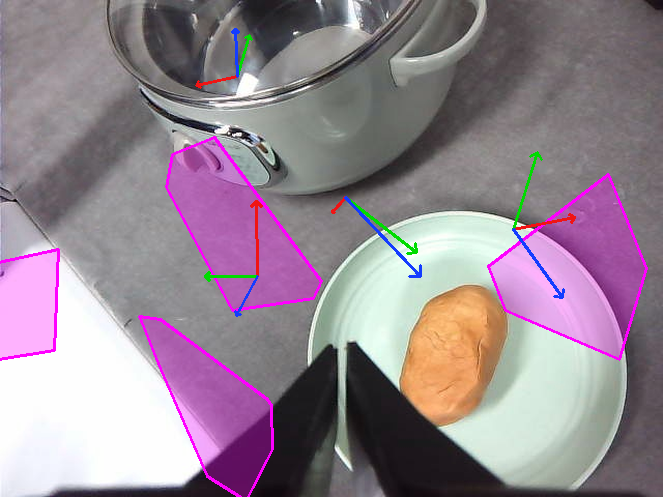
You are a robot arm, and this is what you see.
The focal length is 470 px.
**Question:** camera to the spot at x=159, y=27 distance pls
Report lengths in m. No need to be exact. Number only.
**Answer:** 0.37

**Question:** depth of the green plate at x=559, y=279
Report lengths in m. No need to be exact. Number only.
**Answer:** 0.32

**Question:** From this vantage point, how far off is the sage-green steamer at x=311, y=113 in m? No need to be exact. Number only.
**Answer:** 0.29

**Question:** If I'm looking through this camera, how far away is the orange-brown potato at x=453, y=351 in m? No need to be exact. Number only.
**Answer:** 0.28

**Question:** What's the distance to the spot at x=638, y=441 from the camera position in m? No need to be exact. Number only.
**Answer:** 0.29

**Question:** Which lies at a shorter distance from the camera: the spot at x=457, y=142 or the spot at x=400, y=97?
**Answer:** spot at x=400, y=97

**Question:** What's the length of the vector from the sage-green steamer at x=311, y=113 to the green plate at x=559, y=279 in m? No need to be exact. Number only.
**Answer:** 0.20

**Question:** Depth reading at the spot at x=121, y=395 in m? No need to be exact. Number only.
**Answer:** 0.38

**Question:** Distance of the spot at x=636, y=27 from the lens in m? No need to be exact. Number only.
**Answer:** 0.38

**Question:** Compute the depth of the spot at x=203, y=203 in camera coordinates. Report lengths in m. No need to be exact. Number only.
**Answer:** 0.43

